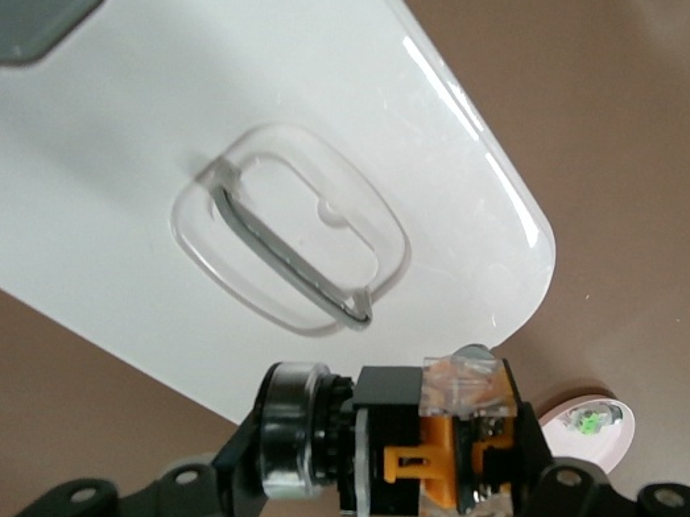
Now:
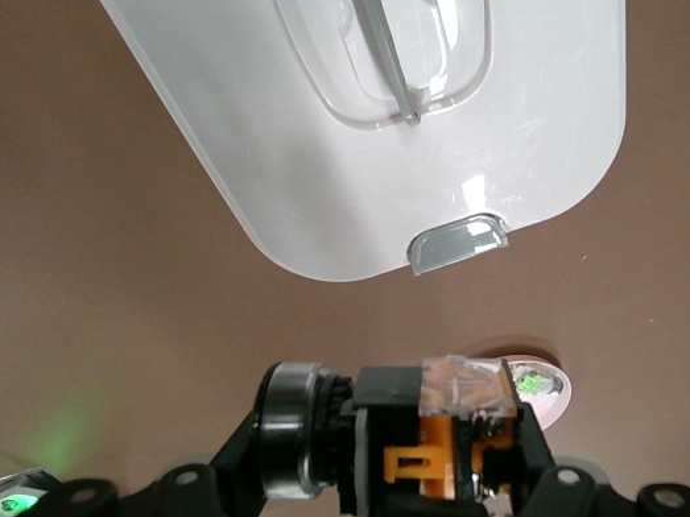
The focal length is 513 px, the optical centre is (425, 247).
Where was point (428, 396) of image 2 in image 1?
moved
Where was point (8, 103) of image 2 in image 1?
[50, 391]
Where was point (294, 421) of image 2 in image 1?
moved
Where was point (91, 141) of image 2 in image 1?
[125, 390]
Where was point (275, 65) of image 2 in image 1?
[241, 323]
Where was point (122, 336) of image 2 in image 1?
out of view
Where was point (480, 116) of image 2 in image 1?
[423, 281]
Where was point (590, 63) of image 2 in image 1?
[494, 205]
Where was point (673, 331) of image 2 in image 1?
out of view
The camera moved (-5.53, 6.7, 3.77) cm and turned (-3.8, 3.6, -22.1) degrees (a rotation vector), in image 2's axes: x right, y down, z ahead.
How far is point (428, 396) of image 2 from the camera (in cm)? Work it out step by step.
In image 1: it moved, so can't triangulate
Depth ≈ 12.6 cm
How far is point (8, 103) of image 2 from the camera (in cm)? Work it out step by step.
In image 1: (50, 391)
Lens distortion: small
Corrected for the turn = (50, 391) rotated by (3.8, -3.6, 22.1) degrees = (-20, 199)
Shift in y = 199 − 103 = 96 px
Pixels from centre = 199 − 247 = -48 px
Depth = (focal length × move down − pixels from centre × move ahead) ÷ shift = (513 × 6.7 − (-48) × 3.77) ÷ 96 = (3437.1 − (-180.96)) ÷ 96 = 3618.06 ÷ 96 = 37.7 cm
